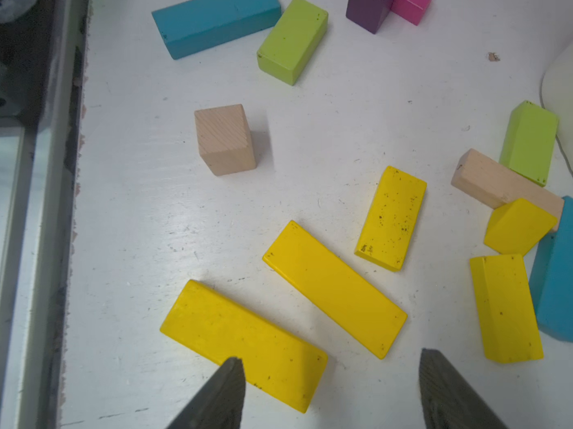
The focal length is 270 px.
Query: To center the gripper on the long yellow bar at x=242, y=345, go left or right?
Result: Left
Query: Looking at this photo, what's the depth of the long yellow bar at x=242, y=345?
Result: 5.9 inches
